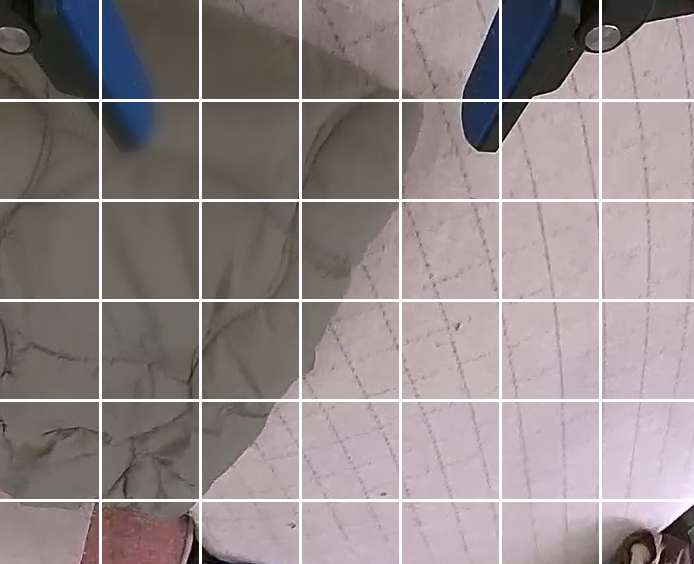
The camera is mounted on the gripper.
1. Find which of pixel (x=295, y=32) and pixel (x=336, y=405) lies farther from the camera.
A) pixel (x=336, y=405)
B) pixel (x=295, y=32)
A) pixel (x=336, y=405)
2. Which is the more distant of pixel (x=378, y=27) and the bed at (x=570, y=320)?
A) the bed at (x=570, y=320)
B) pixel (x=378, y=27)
A) the bed at (x=570, y=320)
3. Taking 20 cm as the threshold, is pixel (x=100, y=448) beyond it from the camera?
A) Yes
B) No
A) Yes
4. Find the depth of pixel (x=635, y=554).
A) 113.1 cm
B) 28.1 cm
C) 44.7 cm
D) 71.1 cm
C) 44.7 cm
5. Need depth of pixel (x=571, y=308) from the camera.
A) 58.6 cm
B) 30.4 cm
B) 30.4 cm
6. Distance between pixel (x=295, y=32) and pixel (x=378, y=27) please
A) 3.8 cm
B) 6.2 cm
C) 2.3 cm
A) 3.8 cm
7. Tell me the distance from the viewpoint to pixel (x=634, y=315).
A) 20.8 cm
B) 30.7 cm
B) 30.7 cm
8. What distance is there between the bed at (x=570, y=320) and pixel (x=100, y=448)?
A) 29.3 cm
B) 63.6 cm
A) 29.3 cm
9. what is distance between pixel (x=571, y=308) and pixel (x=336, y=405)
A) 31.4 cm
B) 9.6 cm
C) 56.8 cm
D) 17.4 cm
D) 17.4 cm
